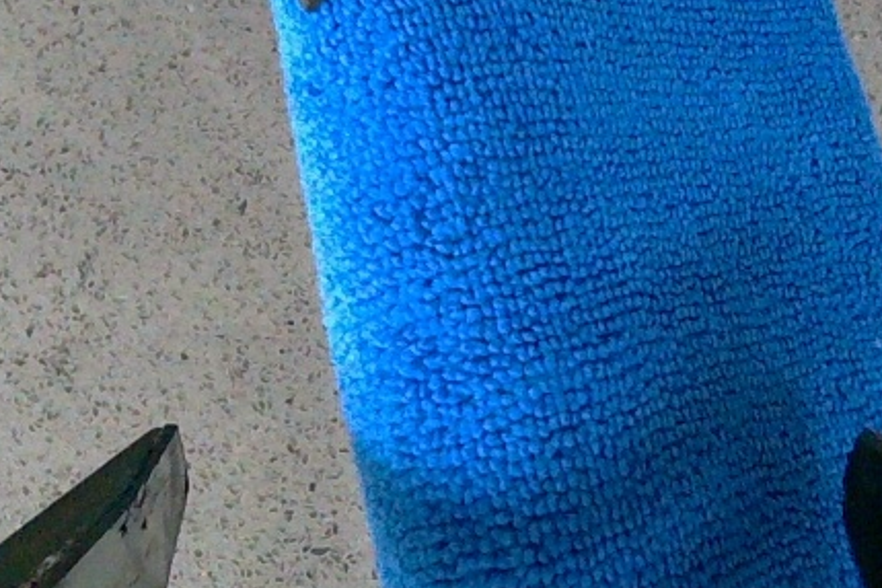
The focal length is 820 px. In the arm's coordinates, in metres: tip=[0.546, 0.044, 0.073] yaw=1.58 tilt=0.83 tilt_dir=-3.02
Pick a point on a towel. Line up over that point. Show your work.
Towel: pixel (597, 258)
Where the gripper would land: (503, 462)
Error right in the picture ~ 0.012 m
Error up in the picture ~ 0.024 m
Picture right, in the arm's axes = (cos(yaw), sin(yaw)) = (cos(1.58), sin(1.58)) = (-0.009, 1.000)
Picture up, in the arm's axes = (-sin(yaw), cos(yaw)) = (-1.000, -0.009)
Move = error right * picture right + error up * picture up = 0.012 * (-0.009, 1.000) + 0.024 * (-1.000, -0.009) = (-0.024, 0.012) m
Goal = tip + move = (0.546, 0.044) + (-0.024, 0.012) = (0.522, 0.056) m
Distance to move = sqrt((-0.024)**2 + 0.012**2) = 0.027 m
Lined up before the move (within 0.02 m)? 0.027 >= 0.02, so no
